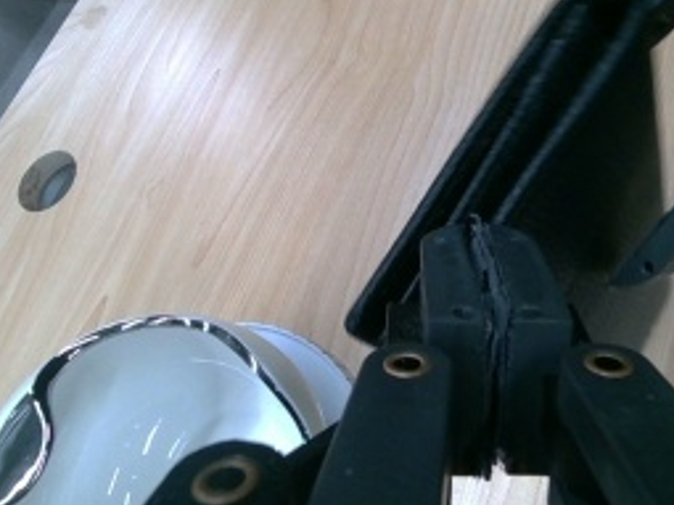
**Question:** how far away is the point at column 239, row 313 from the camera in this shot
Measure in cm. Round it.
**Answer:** roughly 39 centimeters

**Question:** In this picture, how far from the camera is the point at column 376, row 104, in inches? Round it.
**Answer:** roughly 16 inches

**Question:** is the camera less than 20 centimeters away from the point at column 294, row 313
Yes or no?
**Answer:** no

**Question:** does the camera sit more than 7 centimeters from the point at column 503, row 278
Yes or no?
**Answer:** yes

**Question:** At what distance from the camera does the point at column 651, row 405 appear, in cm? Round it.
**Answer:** roughly 6 centimeters

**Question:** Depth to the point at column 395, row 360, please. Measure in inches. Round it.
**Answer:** roughly 3 inches

